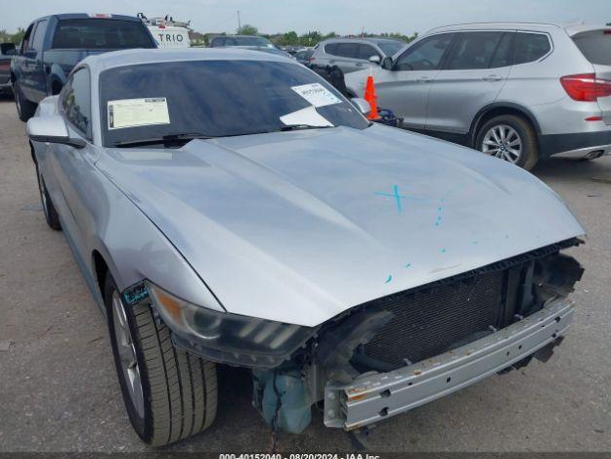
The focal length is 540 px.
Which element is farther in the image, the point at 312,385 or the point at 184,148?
the point at 184,148

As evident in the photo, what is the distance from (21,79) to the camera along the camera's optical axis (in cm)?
981

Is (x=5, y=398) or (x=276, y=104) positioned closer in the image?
(x=5, y=398)

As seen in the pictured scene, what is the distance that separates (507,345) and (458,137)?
17.1 feet

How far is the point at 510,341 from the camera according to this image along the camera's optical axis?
2.01 m

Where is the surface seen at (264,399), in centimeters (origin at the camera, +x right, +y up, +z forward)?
(-14, -60, 188)

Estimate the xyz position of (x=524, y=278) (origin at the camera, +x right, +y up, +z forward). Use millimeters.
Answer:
(917, -205, 2246)

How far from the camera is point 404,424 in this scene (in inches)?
92.1

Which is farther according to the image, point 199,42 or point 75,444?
point 199,42

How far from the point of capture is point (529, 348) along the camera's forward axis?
2107mm

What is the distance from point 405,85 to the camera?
7310 millimetres

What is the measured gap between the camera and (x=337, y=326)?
5.69ft

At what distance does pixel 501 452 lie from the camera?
86.1 inches

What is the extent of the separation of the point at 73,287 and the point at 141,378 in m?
1.94

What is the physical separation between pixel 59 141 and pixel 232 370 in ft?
5.19

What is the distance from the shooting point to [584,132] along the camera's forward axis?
5755 millimetres

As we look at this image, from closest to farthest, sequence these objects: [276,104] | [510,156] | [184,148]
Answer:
[184,148] → [276,104] → [510,156]

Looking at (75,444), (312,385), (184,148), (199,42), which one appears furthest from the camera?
(199,42)

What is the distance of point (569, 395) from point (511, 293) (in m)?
0.70

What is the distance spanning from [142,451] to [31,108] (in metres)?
9.90

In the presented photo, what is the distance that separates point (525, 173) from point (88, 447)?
236 cm

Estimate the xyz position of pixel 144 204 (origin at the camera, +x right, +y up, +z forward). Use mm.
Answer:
(-626, 99, 2078)

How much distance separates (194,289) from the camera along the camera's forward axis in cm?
166
